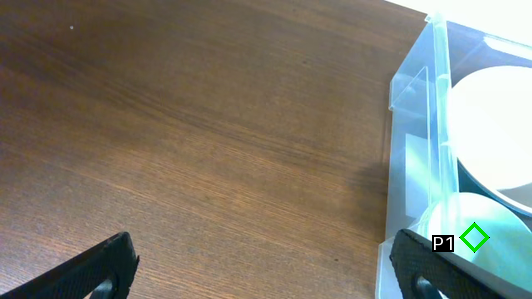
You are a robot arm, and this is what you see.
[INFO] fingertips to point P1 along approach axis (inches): 6.6
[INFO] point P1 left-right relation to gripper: right
